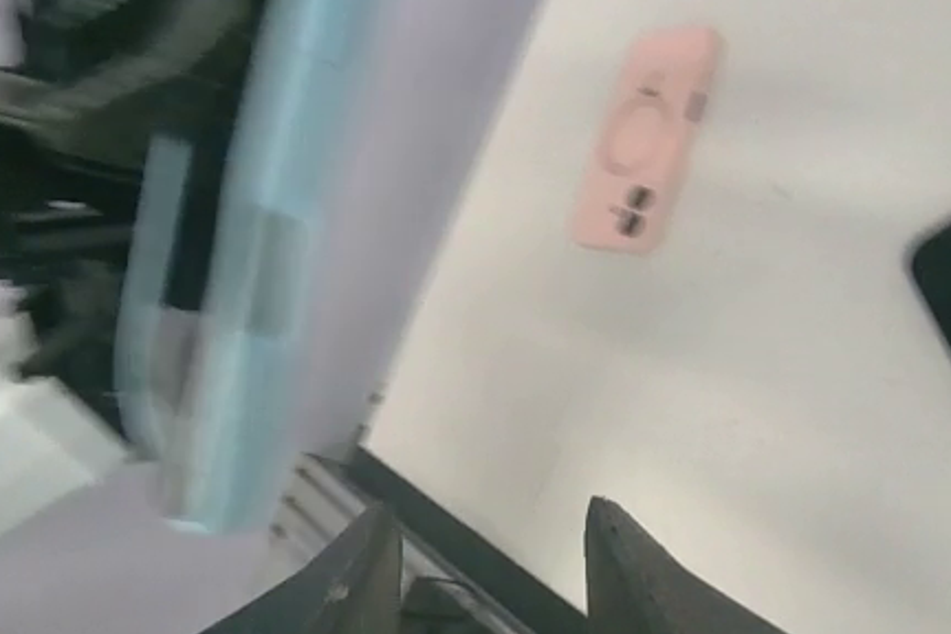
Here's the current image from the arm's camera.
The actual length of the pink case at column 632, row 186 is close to 0.153 metres.
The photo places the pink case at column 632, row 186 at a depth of 0.553 metres.
